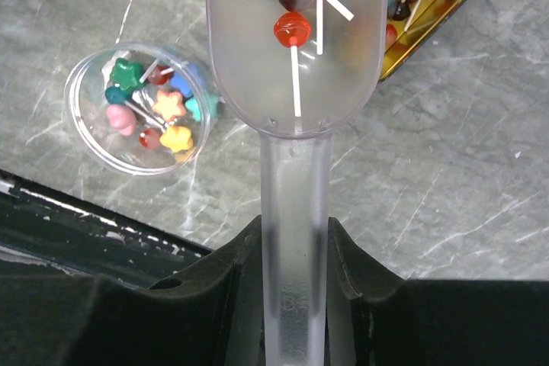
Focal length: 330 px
* **the scoop depth:** 11.1cm
* **the small jar physical width:** 11.3cm
* **the small jar observed depth:** 25.7cm
* **the gold tin distance from lens:** 23.7cm
